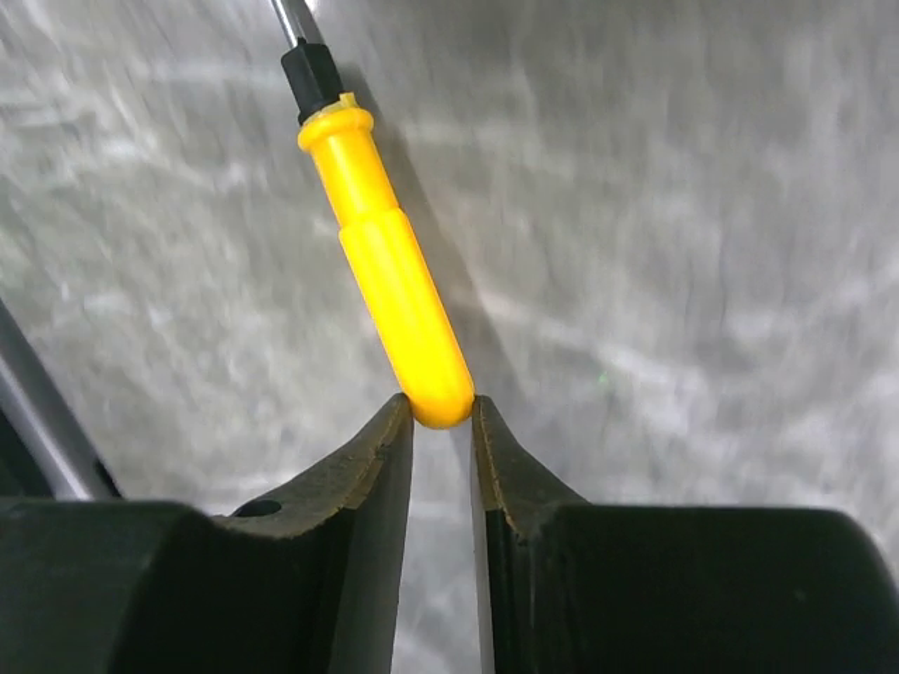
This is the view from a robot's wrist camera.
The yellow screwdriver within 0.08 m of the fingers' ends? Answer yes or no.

yes

